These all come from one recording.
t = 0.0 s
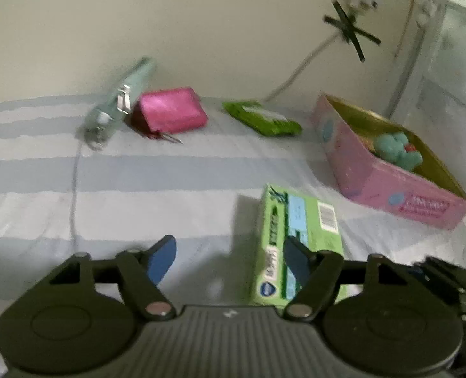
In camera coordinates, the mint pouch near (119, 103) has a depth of 224 mm.
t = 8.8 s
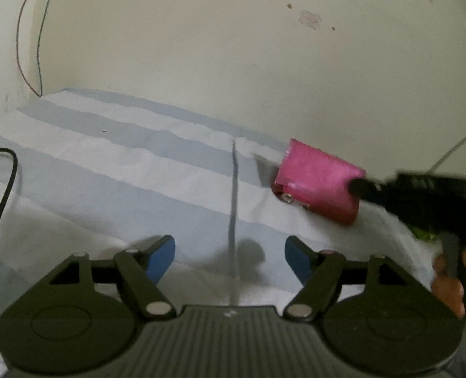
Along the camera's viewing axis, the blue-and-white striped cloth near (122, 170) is 217 mm out.
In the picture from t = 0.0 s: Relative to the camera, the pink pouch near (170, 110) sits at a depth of 302 mm.
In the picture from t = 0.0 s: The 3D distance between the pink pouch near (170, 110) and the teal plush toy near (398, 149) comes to 425 mm.
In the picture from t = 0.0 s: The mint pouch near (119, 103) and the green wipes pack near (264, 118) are 222 mm apart.
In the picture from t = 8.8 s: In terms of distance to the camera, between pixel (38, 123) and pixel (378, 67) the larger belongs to pixel (378, 67).
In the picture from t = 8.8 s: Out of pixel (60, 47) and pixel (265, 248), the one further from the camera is pixel (60, 47).
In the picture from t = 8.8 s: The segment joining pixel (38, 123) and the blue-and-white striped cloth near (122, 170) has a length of 179 mm.
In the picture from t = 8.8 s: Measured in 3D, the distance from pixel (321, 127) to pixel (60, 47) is 546 mm.
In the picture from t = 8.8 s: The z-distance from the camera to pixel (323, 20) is 280 mm.
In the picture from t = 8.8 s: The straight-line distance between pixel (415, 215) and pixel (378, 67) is 278 mm.
